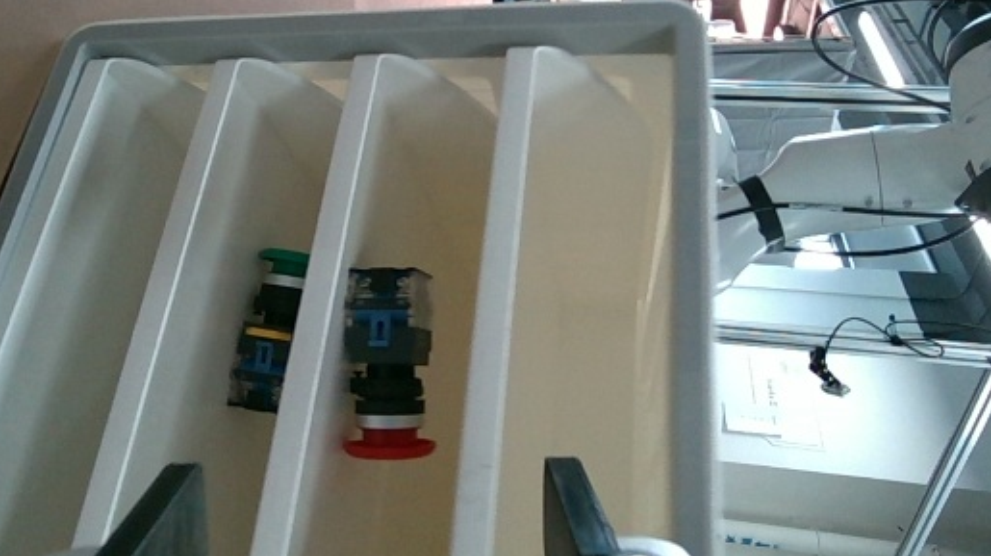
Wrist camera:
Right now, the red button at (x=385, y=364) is 0.13 m from the gripper tips.
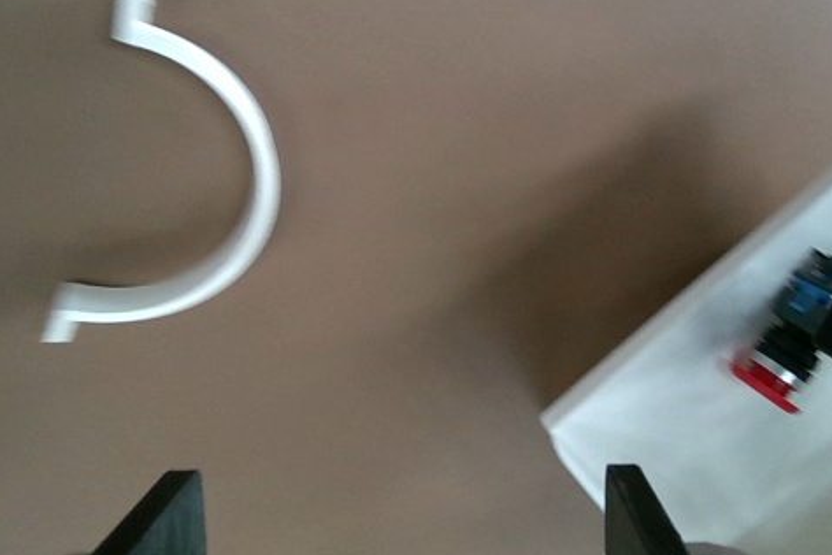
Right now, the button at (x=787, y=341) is 0.25 m from the gripper tips.
